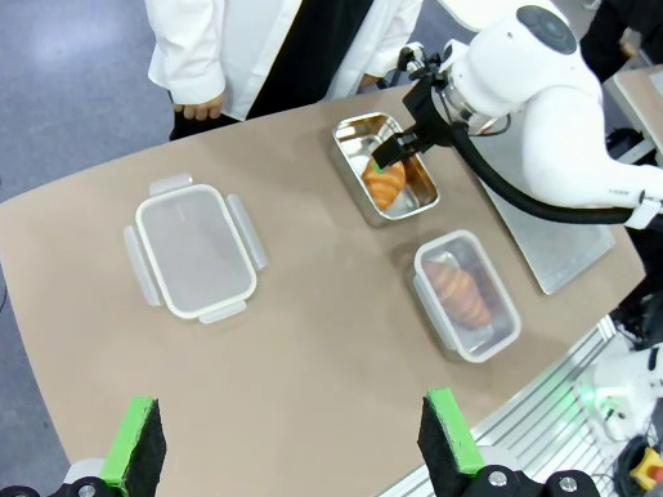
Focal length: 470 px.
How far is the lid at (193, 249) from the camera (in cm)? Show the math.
Physical size: about 12.9 cm
Endpoints: (152, 266), (237, 233)
Size in pixels = sqrt((237 - 152)^2 + (266 - 233)^2) = 91 px
Distance = focal length * physical size / size in pixels = 470 * 12.9 / 91 = 66.6 cm
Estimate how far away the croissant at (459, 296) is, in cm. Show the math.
Physical size: about 11.5 cm
Endpoints: (443, 262), (475, 327)
Size in pixels = sqrt((475 - 443)^2 + (327 - 262)^2) = 72 px
Distance = focal length * physical size / size in pixels = 470 * 11.5 / 72 = 75.1 cm
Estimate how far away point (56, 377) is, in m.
0.540
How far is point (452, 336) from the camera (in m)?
0.634
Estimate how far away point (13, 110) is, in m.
1.564
